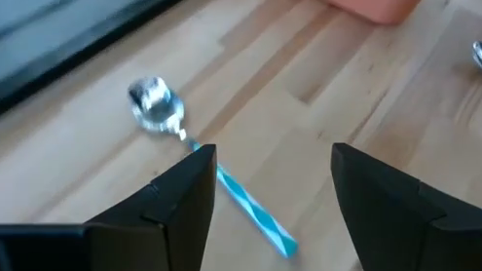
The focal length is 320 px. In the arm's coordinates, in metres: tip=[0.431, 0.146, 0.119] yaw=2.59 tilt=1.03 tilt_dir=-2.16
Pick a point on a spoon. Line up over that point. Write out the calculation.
Spoon: at (159, 110)
Spot straight below the gripper: (254, 252)
Offset right in the image ≈ -0.076 m
Offset up in the image ≈ 0.101 m
Image right, in the arm's axes = (cos(yaw), sin(yaw)) = (cos(2.59), sin(2.59)) = (-0.852, 0.524)
Image up, in the arm's axes = (-sin(yaw), cos(yaw)) = (-0.524, -0.852)
Move = offset right · image right + offset up · image up = -0.076 · (-0.852, 0.524) + 0.101 · (-0.524, -0.852) = (0.012, -0.126) m
Target = tip + move = (0.431, 0.146) + (0.012, -0.126) = (0.443, 0.020) m
Distance to move = √(0.012² + (-0.126)²) = 0.127 m
Already lined up (within 0.02 m)? 0.127 ≥ 0.02, so no
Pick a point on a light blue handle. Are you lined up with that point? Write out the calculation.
Light blue handle: at (286, 244)
Spot straight below the gripper: (254, 252)
Offset right in the image ≈ 0.020 m
Offset up in the image ≈ 0.003 m
Image right, in the arm's axes = (cos(yaw), sin(yaw)) = (cos(2.59), sin(2.59)) = (-0.852, 0.524)
Image up, in the arm's axes = (-sin(yaw), cos(yaw)) = (-0.524, -0.852)
Move = offset right · image right + offset up · image up = 0.020 · (-0.852, 0.524) + 0.003 · (-0.524, -0.852) = (-0.019, 0.008) m
Target = tip + move = (0.431, 0.146) + (-0.019, 0.008) = (0.412, 0.154) m
Distance to move = √((-0.019)² + 0.008²) = 0.021 m
Lined up (within 0.02 m)? 0.021 ≥ 0.02, so no
